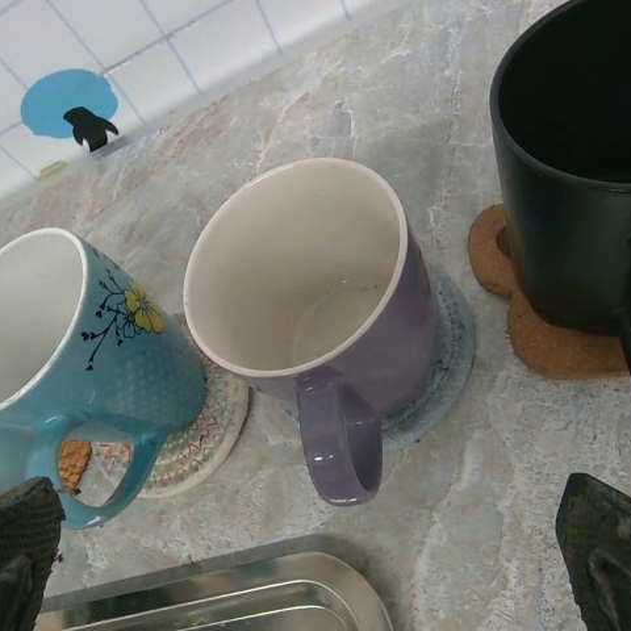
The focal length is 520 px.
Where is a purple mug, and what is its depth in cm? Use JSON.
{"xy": [308, 296], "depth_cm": 25.5}
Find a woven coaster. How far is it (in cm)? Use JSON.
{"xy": [201, 441], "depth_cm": 26.4}
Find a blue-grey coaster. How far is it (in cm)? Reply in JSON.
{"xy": [455, 347], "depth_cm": 23.1}
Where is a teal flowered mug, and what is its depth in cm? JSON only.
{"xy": [42, 347], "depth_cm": 24.6}
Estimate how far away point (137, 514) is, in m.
0.269
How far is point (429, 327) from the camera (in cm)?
19.6
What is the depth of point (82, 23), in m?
0.390
